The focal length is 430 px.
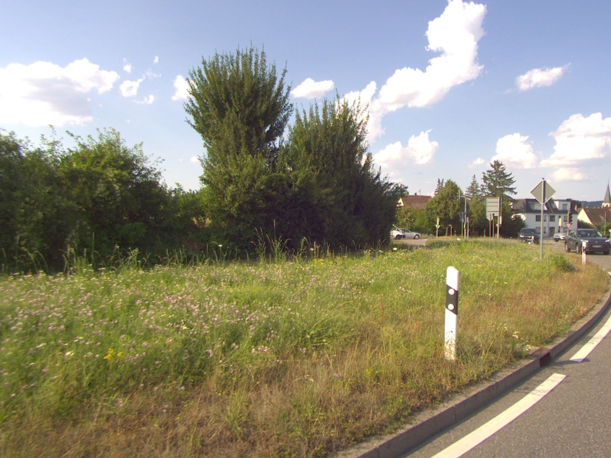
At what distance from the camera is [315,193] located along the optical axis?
17931 mm

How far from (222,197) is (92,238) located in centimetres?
492

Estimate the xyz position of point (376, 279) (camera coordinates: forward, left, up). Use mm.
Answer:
(7644, -1263, -866)

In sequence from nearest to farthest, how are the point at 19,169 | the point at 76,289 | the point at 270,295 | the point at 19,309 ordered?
the point at 19,309, the point at 76,289, the point at 270,295, the point at 19,169

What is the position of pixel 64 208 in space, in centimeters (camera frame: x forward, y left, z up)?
(1116, 607, 50)

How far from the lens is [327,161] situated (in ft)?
83.6

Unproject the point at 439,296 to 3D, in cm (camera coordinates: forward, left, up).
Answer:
(696, -218, -105)

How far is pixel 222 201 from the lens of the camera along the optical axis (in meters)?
16.3

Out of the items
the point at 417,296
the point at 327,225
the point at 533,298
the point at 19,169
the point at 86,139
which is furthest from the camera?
the point at 327,225

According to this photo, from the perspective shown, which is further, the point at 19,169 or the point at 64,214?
the point at 19,169

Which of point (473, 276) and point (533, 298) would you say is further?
point (473, 276)

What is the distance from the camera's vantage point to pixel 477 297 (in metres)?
7.48

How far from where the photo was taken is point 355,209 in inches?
1003

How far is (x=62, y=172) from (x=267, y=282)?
27.2ft

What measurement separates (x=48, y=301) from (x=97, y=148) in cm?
1006

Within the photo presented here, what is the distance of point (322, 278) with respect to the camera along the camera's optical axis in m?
7.78

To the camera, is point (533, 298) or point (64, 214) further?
point (64, 214)

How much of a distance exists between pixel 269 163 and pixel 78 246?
32.3 feet

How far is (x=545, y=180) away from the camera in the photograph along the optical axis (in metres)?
14.1

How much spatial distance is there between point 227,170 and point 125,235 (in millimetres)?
4749

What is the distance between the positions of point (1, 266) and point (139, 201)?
5164 mm

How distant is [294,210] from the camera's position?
1815 centimetres

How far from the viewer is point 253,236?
56.0 ft
